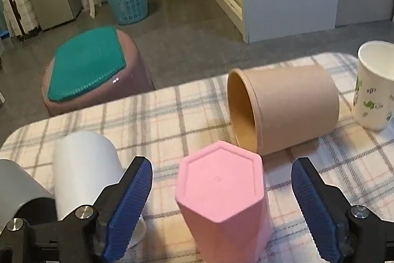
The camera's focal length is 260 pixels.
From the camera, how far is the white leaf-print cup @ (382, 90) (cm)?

Roughly 21.6 centimeters

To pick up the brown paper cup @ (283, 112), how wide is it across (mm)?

Roughly 76 millimeters

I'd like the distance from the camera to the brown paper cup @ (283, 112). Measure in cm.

Roughly 20.5 centimeters

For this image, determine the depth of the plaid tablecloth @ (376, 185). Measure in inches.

Roughly 8.1 inches

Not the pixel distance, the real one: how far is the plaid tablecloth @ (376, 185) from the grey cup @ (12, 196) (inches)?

Roughly 13.2 inches

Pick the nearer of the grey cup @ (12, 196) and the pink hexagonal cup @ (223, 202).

The pink hexagonal cup

